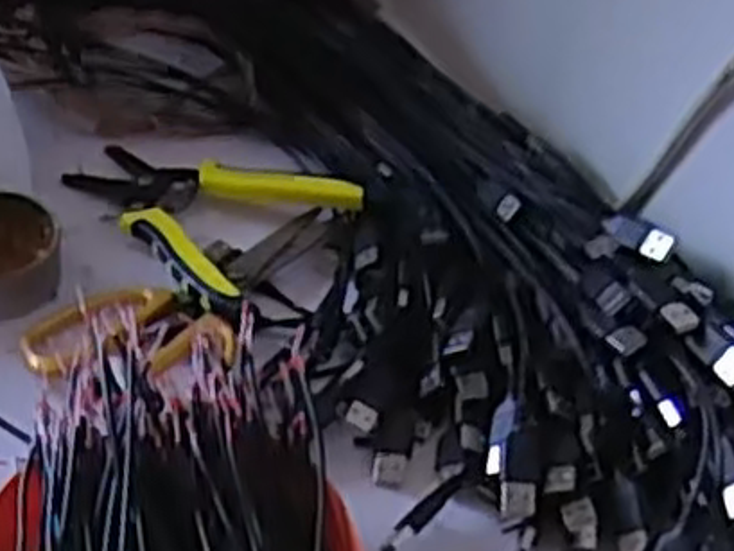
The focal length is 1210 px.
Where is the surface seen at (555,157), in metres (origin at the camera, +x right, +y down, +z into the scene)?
(0.094, -0.059, 0.632)

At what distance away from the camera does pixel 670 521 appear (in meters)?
0.484

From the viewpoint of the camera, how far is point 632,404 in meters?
0.510

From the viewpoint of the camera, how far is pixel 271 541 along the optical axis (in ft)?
1.389

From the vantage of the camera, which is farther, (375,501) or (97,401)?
(375,501)

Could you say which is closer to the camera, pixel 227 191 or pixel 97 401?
pixel 97 401

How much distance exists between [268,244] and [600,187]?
0.560 feet

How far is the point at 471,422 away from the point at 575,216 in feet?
0.383

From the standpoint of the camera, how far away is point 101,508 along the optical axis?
0.416 meters

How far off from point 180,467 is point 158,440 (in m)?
0.013

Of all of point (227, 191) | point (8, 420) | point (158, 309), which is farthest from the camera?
point (227, 191)

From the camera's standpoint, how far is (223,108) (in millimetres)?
670

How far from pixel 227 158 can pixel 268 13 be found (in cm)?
12.9

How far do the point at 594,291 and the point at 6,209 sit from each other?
27.6 cm

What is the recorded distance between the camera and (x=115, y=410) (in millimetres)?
438

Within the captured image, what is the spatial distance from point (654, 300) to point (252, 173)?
213mm

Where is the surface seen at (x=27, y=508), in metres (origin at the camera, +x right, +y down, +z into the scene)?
(-0.123, 0.085, 0.425)

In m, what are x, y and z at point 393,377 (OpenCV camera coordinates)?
(0.011, 0.044, 0.528)

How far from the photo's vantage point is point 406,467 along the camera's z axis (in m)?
0.508

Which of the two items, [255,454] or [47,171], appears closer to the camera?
[255,454]

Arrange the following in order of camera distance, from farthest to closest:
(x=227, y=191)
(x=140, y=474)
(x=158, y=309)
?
1. (x=227, y=191)
2. (x=158, y=309)
3. (x=140, y=474)

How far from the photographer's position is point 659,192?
58.2 centimetres

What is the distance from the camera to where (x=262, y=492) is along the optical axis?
0.438 meters
